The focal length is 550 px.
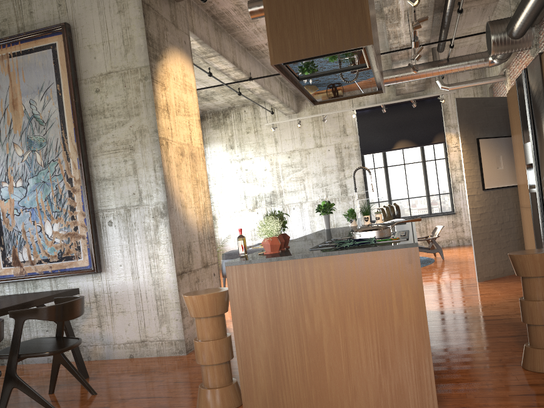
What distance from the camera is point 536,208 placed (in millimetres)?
7665

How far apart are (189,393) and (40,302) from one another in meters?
1.80

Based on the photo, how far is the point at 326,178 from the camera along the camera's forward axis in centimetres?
1738

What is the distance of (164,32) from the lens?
7.24 meters

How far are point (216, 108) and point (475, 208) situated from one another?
418 inches

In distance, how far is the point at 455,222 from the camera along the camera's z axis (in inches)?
649

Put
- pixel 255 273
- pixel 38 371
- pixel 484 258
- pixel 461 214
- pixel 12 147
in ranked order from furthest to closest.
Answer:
pixel 461 214 > pixel 484 258 > pixel 12 147 > pixel 38 371 > pixel 255 273

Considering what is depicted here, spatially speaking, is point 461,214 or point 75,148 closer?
point 75,148

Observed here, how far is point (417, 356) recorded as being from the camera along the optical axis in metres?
3.38

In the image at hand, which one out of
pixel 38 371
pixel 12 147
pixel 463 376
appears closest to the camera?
pixel 463 376

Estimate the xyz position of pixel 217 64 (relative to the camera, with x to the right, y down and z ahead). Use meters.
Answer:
(-1.09, -2.77, 11.09)

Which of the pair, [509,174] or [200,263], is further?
[509,174]

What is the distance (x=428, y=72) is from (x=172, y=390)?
978 cm

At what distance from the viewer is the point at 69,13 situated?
22.7 ft

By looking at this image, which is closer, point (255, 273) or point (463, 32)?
point (255, 273)

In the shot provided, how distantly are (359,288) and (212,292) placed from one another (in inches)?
58.3

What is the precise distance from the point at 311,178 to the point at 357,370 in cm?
1417

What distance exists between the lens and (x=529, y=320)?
15.0ft

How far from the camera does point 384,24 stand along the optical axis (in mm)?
11935

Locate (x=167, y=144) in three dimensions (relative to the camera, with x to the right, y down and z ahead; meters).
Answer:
(-1.30, -0.73, 6.85)

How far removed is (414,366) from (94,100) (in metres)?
5.16

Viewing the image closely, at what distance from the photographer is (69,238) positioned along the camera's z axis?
6.88 meters

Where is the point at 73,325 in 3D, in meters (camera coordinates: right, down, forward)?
(-2.53, 1.56, 6.95)
